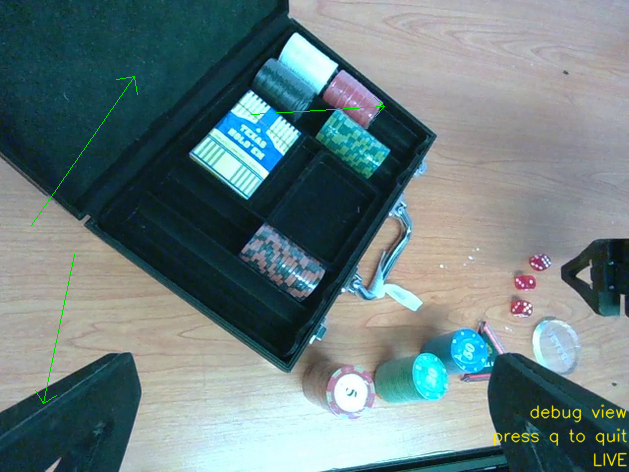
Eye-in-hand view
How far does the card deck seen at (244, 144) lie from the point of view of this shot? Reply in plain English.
Around 35.5 centimeters.
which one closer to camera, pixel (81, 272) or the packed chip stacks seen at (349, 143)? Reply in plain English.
pixel (81, 272)
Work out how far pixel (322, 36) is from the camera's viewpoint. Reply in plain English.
Roughly 45.4 centimeters.
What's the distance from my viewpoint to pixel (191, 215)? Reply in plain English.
About 34.3 centimeters.
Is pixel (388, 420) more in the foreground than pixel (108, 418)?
No
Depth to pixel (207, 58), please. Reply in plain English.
34.4 centimeters.
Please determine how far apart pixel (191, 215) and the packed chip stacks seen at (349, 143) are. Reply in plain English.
Roughly 16.5 centimeters.
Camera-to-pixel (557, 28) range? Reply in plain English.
I'd estimate 59.1 centimeters.
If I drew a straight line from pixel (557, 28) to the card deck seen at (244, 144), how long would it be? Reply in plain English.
That's roughly 55.8 centimeters.
